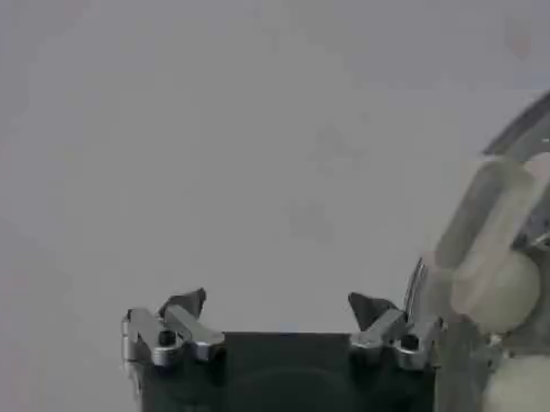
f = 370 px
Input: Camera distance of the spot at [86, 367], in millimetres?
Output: 574 millimetres
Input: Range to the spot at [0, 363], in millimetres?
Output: 569 millimetres
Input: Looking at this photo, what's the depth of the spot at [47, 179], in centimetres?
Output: 56.0 centimetres
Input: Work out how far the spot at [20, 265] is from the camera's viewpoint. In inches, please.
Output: 22.1 inches
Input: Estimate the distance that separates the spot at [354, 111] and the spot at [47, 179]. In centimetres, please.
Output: 49.5 centimetres
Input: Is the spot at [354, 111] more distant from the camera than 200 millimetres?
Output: yes
